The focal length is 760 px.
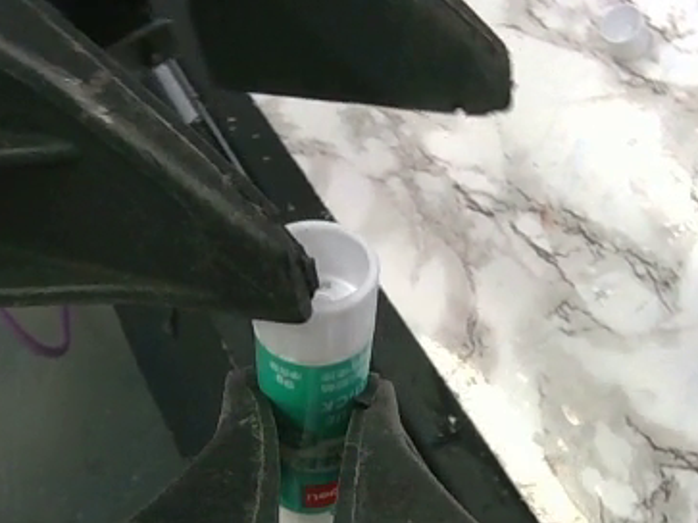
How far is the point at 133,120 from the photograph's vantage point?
9.5cm

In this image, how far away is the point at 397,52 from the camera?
0.479ft

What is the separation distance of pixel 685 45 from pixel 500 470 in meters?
0.223

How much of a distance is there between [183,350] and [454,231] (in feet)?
0.621

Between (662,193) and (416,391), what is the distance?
0.506ft

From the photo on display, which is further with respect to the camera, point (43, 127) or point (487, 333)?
point (487, 333)

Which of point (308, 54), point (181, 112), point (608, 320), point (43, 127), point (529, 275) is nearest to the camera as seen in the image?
point (43, 127)

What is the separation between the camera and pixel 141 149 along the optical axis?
0.308ft

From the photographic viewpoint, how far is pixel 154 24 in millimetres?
186

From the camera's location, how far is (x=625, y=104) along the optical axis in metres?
0.372

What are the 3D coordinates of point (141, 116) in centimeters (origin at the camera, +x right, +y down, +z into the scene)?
(-2.6, -1.8, 9.6)

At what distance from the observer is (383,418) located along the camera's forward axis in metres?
0.118

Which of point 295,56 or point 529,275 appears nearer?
point 295,56

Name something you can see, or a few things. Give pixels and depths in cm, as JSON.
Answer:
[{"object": "small white cap", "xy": [618, 24], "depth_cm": 36.9}, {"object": "glue stick", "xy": [314, 354], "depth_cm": 11.3}]

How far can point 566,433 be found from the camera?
0.346 m

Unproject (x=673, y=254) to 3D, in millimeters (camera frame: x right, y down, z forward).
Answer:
(148, -3, 342)

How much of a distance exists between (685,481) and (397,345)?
0.155 meters

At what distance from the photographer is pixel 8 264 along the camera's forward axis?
121 millimetres
